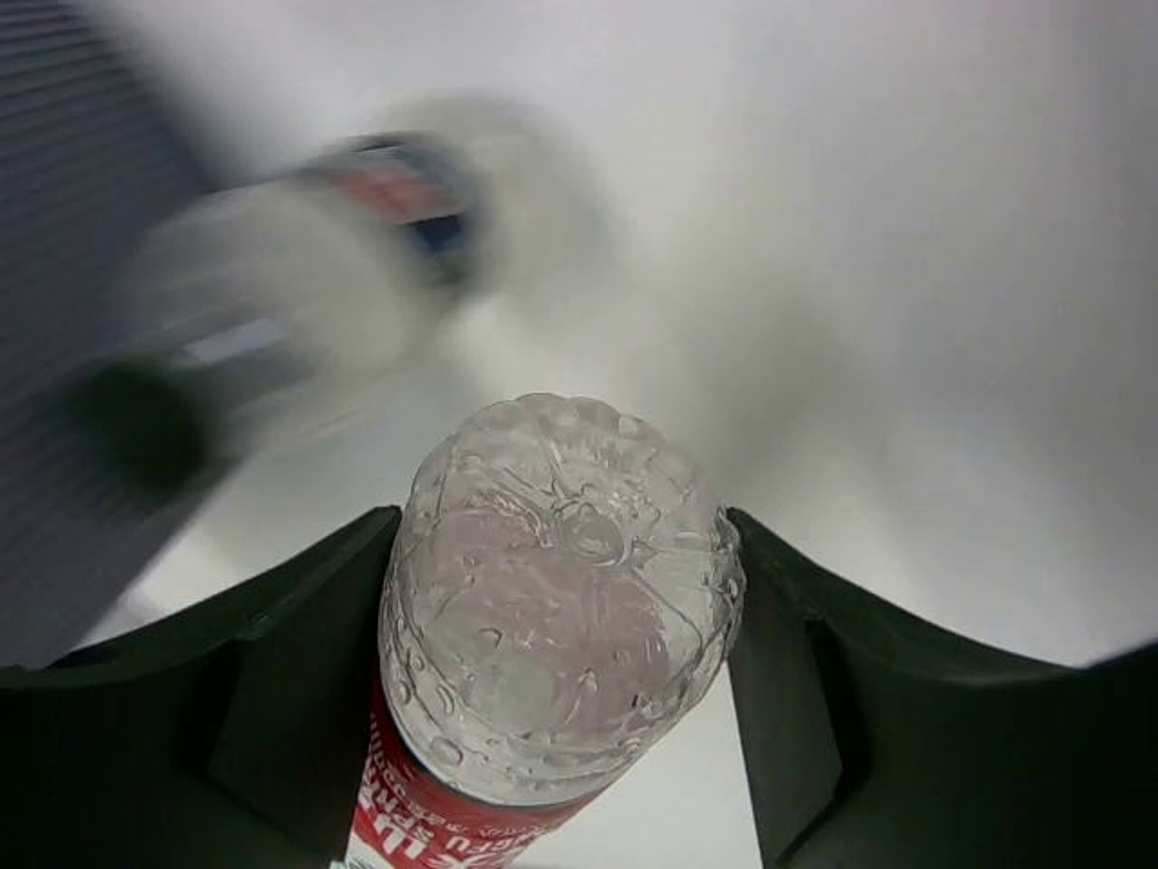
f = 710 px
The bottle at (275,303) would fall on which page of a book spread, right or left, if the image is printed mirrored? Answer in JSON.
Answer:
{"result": "right"}
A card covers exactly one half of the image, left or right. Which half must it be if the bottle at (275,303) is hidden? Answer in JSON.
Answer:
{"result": "left"}
